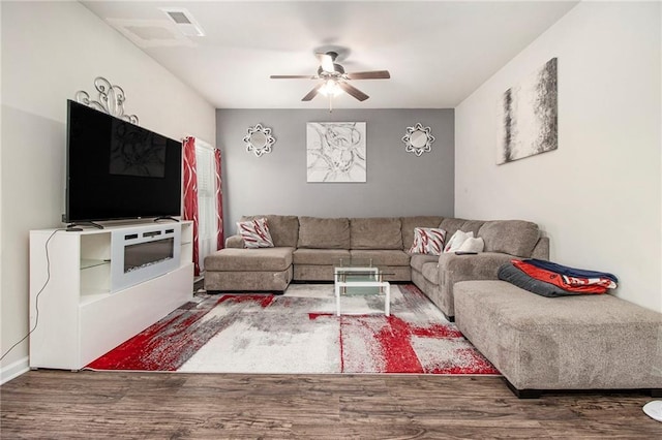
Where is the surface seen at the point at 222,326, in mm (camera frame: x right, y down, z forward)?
(-926, 917, 2783)

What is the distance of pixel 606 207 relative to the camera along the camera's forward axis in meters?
2.26

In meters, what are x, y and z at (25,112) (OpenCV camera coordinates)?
(-1.93, -0.68, 2.05)

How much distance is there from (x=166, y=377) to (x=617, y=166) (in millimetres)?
3206

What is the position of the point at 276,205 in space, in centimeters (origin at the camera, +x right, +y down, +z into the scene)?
(-88, -24, 529)

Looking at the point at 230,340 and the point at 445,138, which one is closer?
the point at 230,340

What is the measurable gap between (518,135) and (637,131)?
1.33m

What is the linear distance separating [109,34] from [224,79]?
51.3 inches

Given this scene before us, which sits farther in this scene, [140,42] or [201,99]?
[201,99]

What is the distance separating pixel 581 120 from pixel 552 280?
1.32m

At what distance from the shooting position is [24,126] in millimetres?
2049

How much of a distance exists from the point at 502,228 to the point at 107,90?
3.82 meters

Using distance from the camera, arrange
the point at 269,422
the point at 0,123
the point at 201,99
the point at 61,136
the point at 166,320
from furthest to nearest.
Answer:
1. the point at 201,99
2. the point at 166,320
3. the point at 61,136
4. the point at 0,123
5. the point at 269,422

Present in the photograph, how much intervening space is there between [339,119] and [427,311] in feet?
11.0

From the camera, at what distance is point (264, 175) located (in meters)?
5.26

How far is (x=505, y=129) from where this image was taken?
3.59 meters

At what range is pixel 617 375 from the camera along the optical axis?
1.72 m

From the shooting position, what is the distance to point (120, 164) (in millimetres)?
2605

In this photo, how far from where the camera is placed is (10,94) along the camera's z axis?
1970mm

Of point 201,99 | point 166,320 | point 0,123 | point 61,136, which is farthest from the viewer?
point 201,99

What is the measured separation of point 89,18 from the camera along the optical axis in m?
2.58

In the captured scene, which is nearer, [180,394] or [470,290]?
[180,394]

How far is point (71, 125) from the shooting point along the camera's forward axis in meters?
2.12
